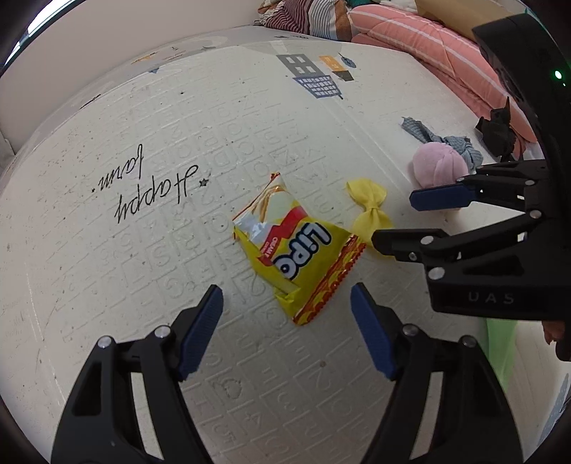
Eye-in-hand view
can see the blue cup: no
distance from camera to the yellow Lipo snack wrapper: 12.1 cm
